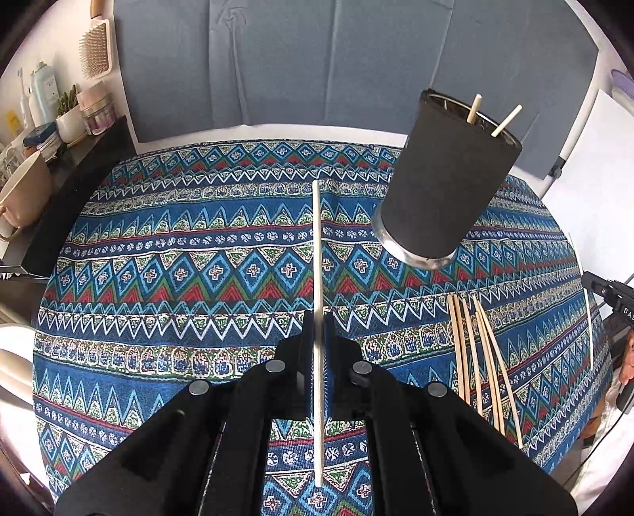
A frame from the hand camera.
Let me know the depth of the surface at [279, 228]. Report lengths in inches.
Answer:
10.3in
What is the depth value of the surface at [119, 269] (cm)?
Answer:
20.6cm
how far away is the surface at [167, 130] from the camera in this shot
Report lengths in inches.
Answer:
14.4in
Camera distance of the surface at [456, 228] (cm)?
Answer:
21.3cm
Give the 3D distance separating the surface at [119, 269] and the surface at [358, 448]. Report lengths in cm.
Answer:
29.1cm
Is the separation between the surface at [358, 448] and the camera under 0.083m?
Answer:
no
